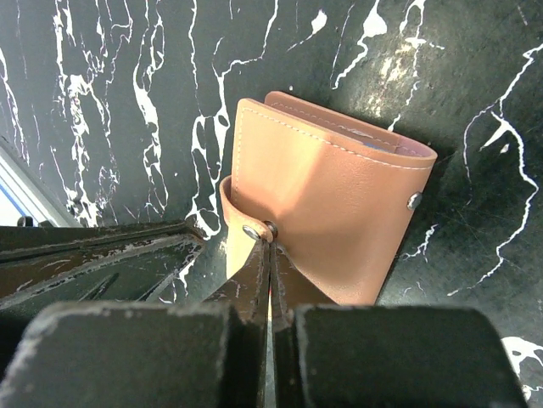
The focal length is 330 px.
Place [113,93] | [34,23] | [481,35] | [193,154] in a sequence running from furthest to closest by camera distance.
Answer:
[34,23] → [113,93] → [193,154] → [481,35]

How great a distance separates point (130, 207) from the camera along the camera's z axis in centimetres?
25.5

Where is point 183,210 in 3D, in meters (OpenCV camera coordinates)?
(-0.058, 0.002, 0.212)

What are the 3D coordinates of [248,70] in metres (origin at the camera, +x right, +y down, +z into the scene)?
(-0.012, -0.060, 0.145)

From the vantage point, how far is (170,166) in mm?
204

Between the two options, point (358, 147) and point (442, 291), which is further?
point (442, 291)

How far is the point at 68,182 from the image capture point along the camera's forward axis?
31.3 centimetres

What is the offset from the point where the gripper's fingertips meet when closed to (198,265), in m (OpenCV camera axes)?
(-0.050, 0.020, 0.076)

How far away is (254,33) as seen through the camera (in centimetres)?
13.7

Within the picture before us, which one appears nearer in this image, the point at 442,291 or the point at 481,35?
the point at 481,35

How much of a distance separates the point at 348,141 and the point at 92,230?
0.101m

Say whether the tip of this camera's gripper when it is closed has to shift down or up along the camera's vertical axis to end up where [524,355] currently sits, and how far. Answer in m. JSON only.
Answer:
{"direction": "down", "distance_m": 0.033}

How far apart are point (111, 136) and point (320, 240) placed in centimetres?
18.1

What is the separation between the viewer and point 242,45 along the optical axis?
14.3 cm

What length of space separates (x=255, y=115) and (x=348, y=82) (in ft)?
0.120

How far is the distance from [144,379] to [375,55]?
11.5cm

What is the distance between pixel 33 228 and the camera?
123mm

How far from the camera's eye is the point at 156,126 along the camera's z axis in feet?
0.651

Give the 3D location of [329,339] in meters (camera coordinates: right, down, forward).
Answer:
(0.005, 0.013, 0.033)

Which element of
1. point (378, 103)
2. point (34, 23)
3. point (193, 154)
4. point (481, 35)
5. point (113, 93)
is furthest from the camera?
point (34, 23)

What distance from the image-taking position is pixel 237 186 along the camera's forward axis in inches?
5.88

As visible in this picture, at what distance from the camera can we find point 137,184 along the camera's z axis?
0.236m

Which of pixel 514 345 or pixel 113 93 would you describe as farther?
pixel 113 93

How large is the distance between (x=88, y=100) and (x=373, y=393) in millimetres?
268

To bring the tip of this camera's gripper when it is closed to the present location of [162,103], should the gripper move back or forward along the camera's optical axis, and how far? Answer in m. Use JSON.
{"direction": "forward", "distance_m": 0.039}

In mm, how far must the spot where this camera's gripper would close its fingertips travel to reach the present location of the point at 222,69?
86

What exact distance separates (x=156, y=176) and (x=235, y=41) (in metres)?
0.109
